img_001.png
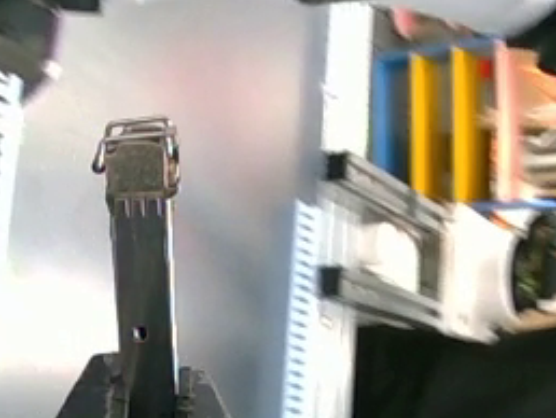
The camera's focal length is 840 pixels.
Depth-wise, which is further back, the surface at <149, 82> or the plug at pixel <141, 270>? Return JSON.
{"estimate": "surface at <149, 82>"}

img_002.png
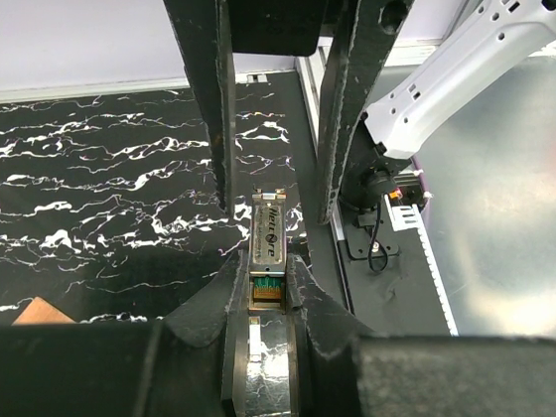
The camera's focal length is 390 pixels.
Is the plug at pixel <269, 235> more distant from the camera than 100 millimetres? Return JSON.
{"estimate": true}

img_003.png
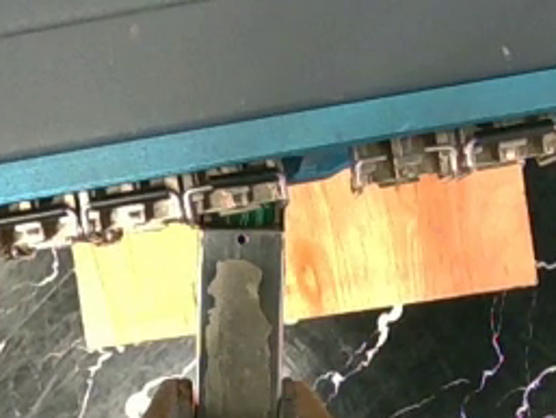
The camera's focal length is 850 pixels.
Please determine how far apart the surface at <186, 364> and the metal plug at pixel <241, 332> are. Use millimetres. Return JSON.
{"estimate_mm": 302}

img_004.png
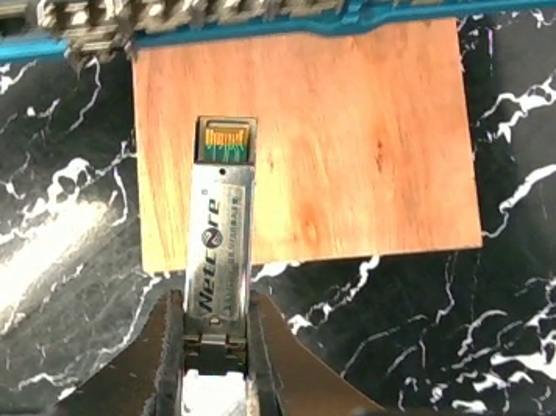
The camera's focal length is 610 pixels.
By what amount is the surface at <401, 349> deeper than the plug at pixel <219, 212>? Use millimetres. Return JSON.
{"estimate_mm": 279}

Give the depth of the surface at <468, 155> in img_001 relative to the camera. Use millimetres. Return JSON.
{"estimate_mm": 2443}

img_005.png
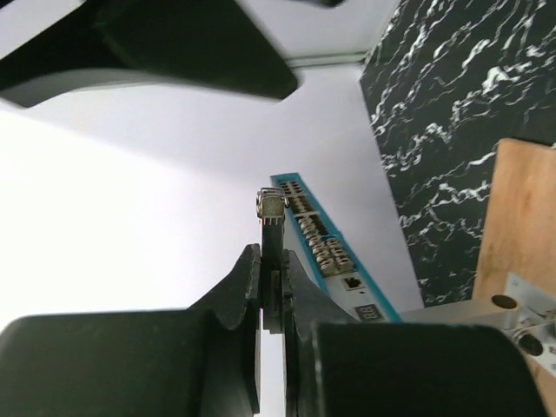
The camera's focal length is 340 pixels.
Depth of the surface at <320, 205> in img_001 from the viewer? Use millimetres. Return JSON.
{"estimate_mm": 807}

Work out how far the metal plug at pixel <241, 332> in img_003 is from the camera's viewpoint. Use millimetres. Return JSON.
{"estimate_mm": 132}

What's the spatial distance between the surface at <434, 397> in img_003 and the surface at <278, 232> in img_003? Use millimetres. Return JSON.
{"estimate_mm": 309}

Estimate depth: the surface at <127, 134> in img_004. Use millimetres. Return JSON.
{"estimate_mm": 432}

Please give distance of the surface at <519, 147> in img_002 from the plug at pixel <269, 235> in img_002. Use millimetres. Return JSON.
{"estimate_mm": 644}

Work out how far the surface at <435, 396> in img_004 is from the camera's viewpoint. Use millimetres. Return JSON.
{"estimate_mm": 404}

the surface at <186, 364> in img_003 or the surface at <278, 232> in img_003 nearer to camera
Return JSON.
{"estimate": "surface at <278, 232> in img_003"}

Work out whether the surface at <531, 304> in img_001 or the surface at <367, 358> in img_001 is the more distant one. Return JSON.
{"estimate": "surface at <367, 358> in img_001"}

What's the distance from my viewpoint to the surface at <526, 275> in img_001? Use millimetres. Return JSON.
{"estimate_mm": 1015}

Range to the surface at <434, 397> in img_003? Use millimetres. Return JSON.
{"estimate_mm": 419}

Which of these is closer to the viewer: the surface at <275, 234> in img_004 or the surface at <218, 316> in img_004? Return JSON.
{"estimate": "surface at <218, 316> in img_004"}

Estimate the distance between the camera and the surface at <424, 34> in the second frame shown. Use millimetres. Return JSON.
{"estimate_mm": 718}

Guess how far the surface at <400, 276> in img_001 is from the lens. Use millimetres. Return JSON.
{"estimate_mm": 957}

